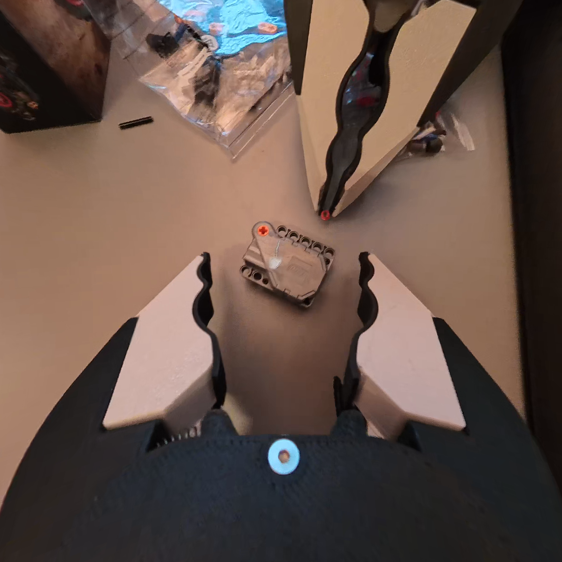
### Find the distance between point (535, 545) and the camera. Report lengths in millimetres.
41 millimetres

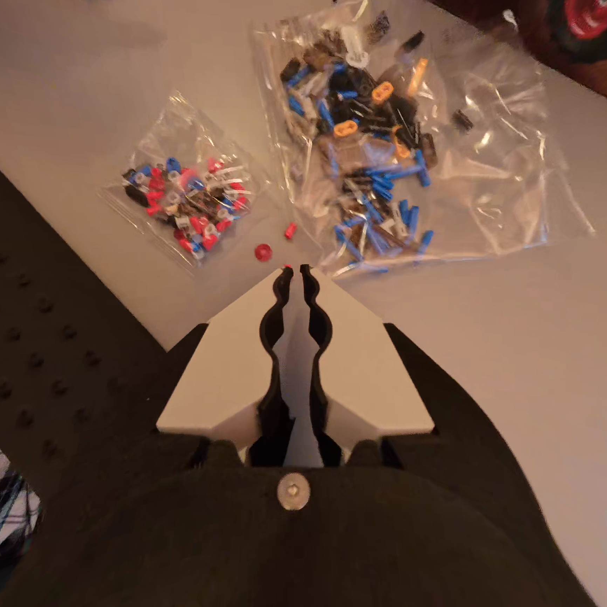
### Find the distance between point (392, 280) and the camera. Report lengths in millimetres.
182 millimetres

